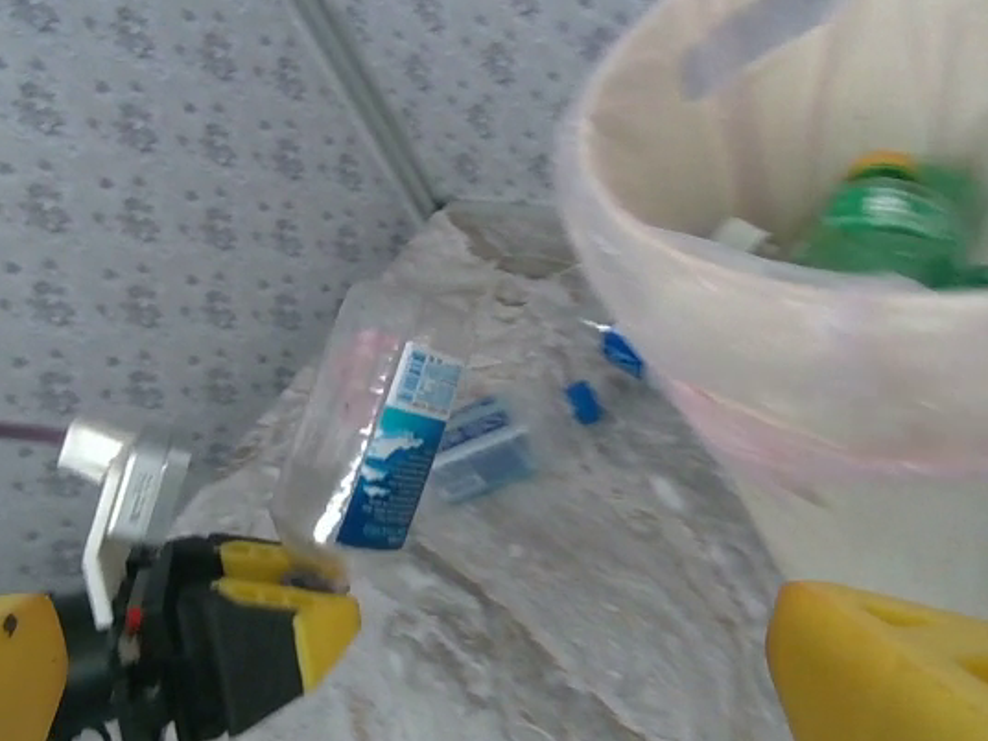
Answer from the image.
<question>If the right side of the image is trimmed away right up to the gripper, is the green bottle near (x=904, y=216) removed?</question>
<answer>Yes</answer>
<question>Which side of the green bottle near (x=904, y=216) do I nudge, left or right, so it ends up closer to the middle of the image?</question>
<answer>Right</answer>
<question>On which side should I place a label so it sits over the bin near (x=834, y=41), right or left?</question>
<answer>Right</answer>
